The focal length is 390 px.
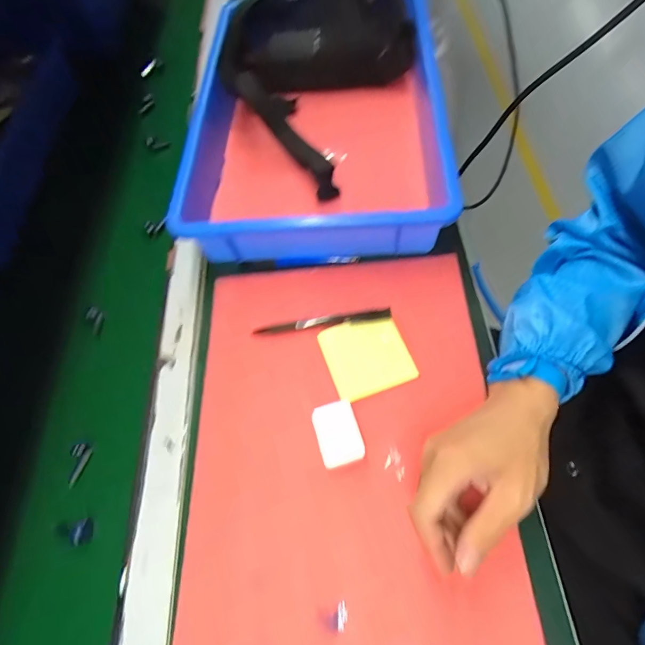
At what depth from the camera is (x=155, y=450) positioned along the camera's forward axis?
14.34 inches

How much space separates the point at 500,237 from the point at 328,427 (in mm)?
672

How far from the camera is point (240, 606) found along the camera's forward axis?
30.1 cm

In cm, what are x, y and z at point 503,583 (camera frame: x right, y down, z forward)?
(13.2, 19.1, 28.3)

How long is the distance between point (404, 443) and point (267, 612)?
0.550ft

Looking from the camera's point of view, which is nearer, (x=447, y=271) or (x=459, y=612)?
(x=459, y=612)

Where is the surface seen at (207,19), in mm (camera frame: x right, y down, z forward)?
(-211, -555, 711)

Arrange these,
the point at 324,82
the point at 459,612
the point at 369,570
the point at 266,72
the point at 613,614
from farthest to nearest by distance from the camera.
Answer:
the point at 324,82 → the point at 266,72 → the point at 613,614 → the point at 369,570 → the point at 459,612

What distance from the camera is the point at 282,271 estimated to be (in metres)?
0.433

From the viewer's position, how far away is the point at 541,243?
815mm

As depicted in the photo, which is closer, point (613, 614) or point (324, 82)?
point (613, 614)

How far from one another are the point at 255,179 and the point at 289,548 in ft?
1.468

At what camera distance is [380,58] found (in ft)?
1.745

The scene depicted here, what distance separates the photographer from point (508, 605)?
10.85 inches

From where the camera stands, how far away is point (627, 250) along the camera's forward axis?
0.325 meters

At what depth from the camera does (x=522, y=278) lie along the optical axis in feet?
2.752

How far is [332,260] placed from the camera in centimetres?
43.0

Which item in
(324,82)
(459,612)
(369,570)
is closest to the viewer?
(459,612)

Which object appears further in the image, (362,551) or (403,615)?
(362,551)

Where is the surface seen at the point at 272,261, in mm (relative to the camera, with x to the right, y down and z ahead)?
(-57, -69, 435)

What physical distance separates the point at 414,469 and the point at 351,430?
6.0cm

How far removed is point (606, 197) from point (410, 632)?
15.11 inches

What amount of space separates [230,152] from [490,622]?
1.860ft
